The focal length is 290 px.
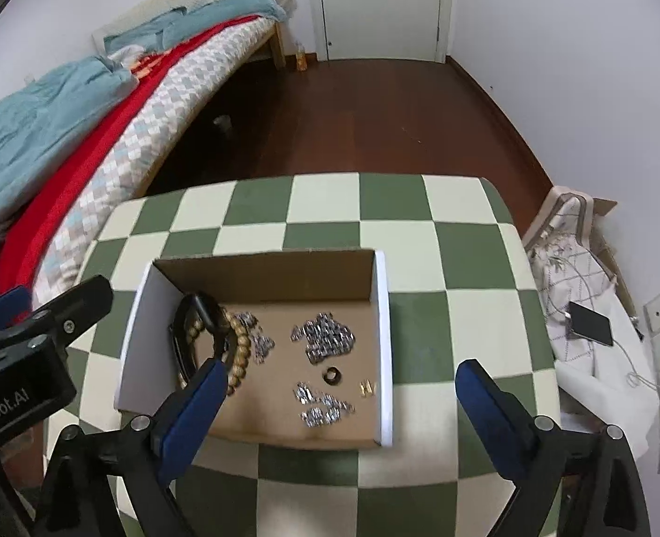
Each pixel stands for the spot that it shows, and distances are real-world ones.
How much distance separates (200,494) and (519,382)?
280 mm

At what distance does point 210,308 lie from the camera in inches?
8.50

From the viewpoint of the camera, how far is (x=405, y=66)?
62.13 inches

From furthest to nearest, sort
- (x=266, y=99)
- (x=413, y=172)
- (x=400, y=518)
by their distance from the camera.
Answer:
(x=266, y=99), (x=413, y=172), (x=400, y=518)

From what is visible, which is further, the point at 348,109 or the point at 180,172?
the point at 348,109

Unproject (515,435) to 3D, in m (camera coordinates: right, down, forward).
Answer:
(0.053, 0.048, 0.060)

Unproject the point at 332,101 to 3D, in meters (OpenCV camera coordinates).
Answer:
(0.007, -0.858, 1.307)

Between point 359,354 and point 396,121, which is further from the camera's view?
point 396,121

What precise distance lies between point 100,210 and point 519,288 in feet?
2.012

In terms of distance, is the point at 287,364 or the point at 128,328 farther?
the point at 287,364

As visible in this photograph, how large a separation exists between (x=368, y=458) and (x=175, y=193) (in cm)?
38.1

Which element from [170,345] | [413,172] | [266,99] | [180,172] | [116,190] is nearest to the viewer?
[170,345]

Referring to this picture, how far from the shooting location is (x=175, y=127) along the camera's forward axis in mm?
563

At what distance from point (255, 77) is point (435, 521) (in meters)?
2.212

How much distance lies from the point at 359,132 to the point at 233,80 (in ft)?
4.132

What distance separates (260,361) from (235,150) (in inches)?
45.05

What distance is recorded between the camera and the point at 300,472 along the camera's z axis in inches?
6.81

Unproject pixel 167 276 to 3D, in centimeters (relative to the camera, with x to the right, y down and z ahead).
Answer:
(-13.7, 0.5, 21.7)

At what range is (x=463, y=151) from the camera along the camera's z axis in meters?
1.026

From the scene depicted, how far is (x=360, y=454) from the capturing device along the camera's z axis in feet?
0.582

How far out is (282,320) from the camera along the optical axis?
0.238 meters

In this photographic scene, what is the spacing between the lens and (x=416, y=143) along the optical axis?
1.062 m

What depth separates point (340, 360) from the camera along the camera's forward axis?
0.709 ft
